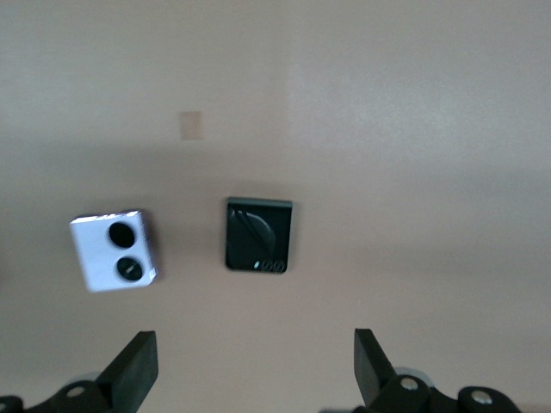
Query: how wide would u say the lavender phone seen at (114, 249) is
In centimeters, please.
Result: 8.0 centimeters
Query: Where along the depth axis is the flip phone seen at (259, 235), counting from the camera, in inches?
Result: 14.7 inches
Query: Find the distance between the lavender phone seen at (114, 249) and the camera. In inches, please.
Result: 14.5 inches
